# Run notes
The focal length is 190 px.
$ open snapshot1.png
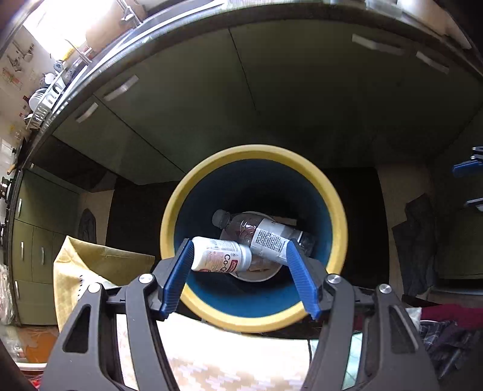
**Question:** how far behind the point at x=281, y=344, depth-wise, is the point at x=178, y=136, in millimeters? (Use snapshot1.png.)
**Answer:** 438

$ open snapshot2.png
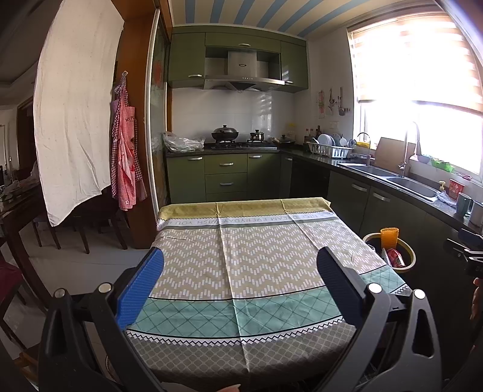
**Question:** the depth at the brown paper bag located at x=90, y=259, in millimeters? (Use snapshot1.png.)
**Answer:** 293

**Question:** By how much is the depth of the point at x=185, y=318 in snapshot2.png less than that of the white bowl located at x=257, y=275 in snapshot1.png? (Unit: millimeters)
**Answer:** 59

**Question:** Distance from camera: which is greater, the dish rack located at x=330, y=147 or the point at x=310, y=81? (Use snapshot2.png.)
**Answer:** point at x=310, y=81

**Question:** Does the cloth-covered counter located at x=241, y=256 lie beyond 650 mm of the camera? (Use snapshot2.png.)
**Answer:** no

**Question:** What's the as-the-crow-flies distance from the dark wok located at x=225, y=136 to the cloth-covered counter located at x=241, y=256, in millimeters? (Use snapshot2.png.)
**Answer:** 1832

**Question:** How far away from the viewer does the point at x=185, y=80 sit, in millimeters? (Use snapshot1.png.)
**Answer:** 359

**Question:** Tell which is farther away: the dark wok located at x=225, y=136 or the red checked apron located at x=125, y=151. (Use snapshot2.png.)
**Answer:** dark wok

